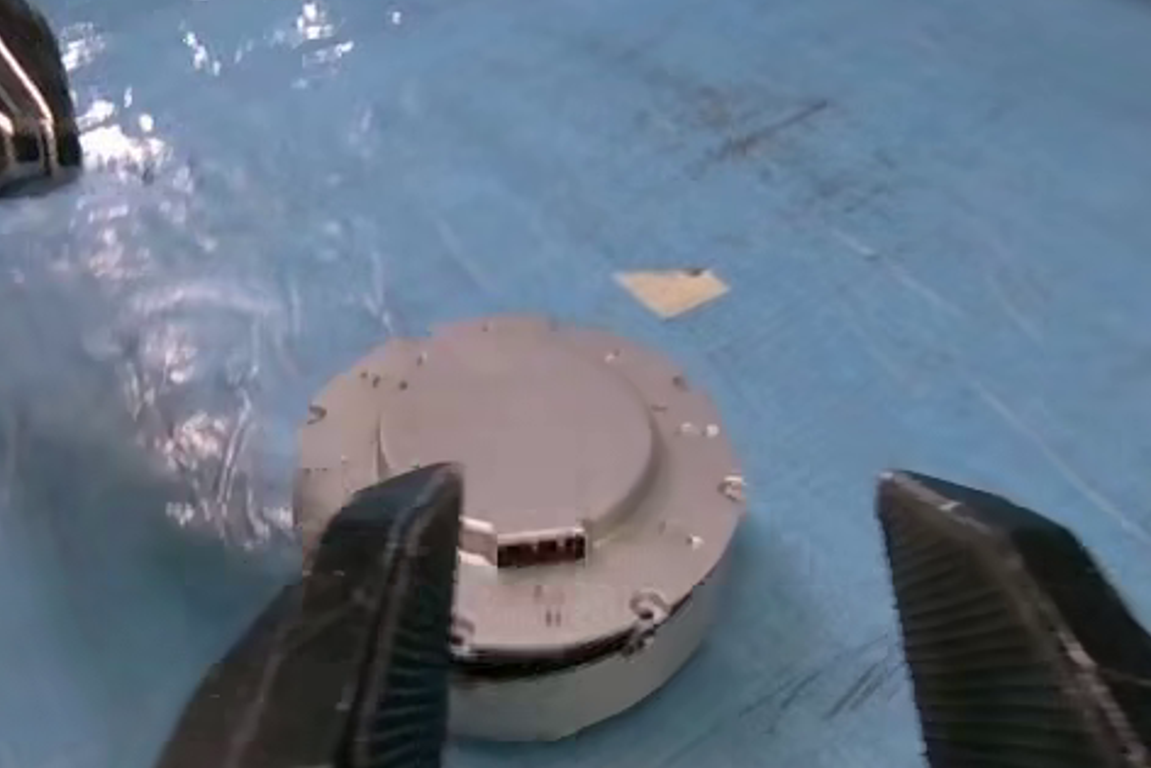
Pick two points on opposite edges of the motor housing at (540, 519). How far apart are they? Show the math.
Real span ≈ 9.4 cm
Edge pixels: (385, 344), (675, 671)
Span in the image = √((675 − 385)² + (671 − 344)²) = 437 px
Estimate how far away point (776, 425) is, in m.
0.25
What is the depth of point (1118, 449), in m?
0.24
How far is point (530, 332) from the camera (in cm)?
21.7
